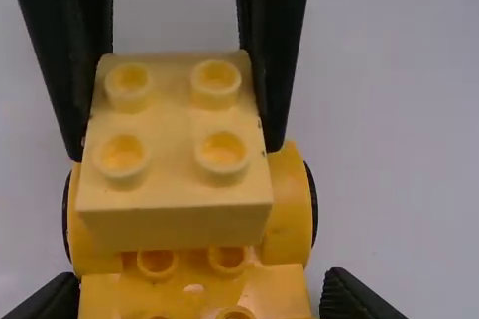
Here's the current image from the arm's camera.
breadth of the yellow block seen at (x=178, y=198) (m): 0.032
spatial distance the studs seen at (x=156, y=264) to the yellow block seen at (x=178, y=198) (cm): 2.7
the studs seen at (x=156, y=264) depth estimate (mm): 83
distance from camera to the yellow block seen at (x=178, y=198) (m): 0.063
